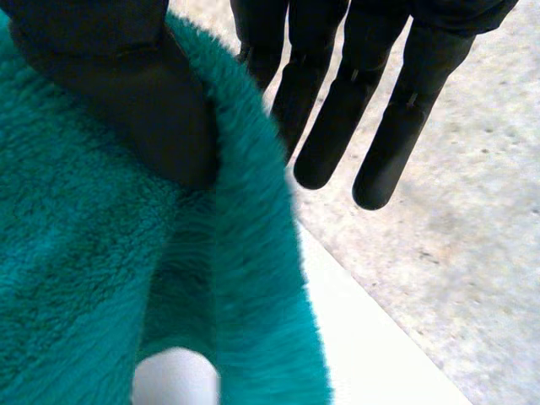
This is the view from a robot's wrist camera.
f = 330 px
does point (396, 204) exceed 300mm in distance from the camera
yes
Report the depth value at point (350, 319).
Roughly 455mm.
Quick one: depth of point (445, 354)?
That's 478mm.
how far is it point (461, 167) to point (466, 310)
Straight line: 203mm.
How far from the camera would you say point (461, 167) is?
Its depth is about 453mm.
